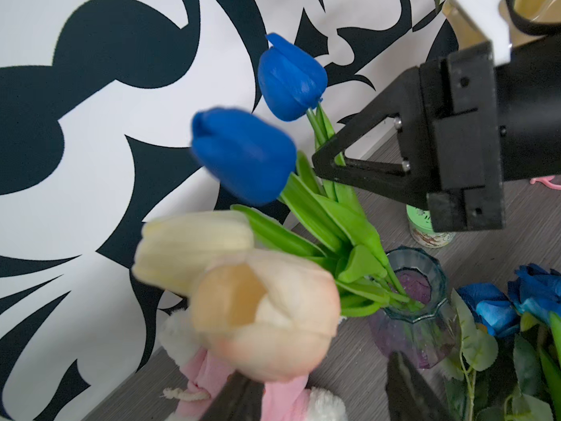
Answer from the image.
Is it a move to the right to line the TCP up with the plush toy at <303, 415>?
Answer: No.
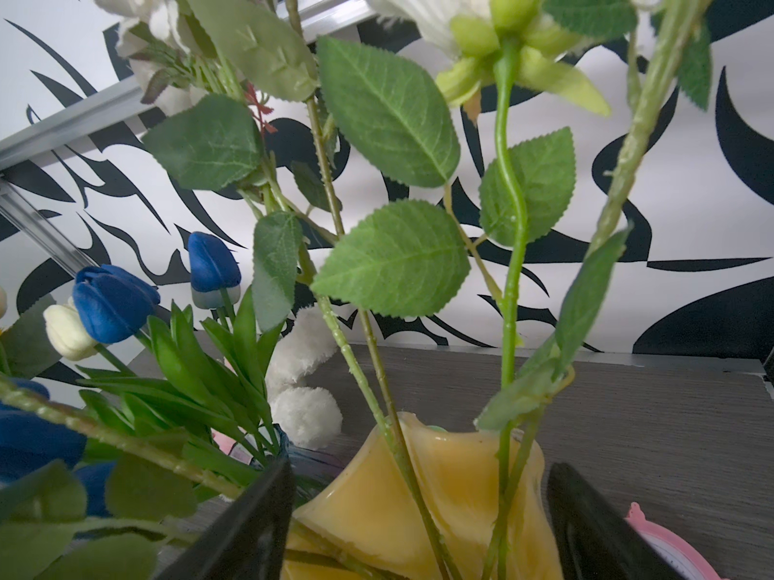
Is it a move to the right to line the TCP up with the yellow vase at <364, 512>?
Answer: No.
